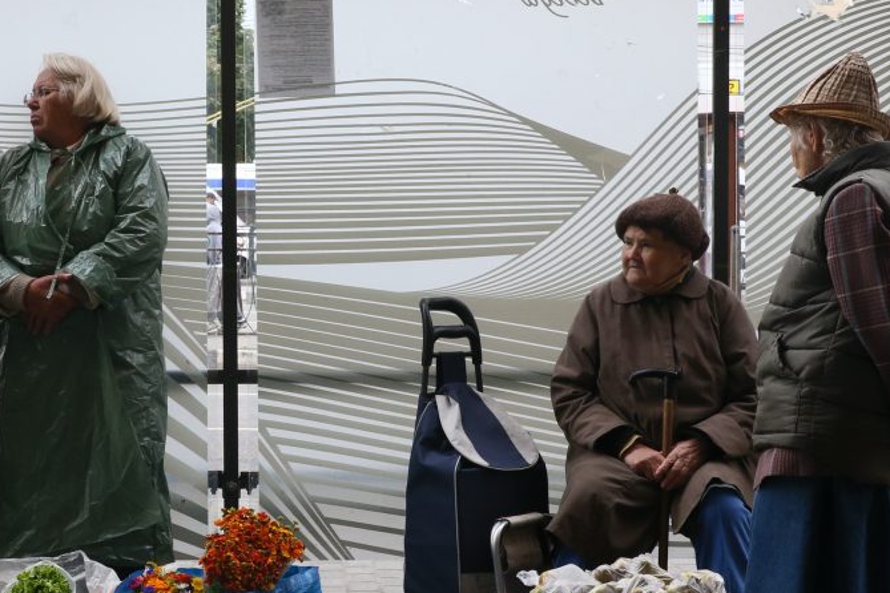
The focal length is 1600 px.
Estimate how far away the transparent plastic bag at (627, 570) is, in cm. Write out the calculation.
Endpoints: (591, 573), (673, 577)
Physical size ≈ 22.5 cm
Size in the image = sqrt((673 - 591)^2 + (577 - 573)^2) = 82 px
Distance from the camera = focal length * physical size / size in the image = 1600 * 22.5 / 82 = 439.0 cm
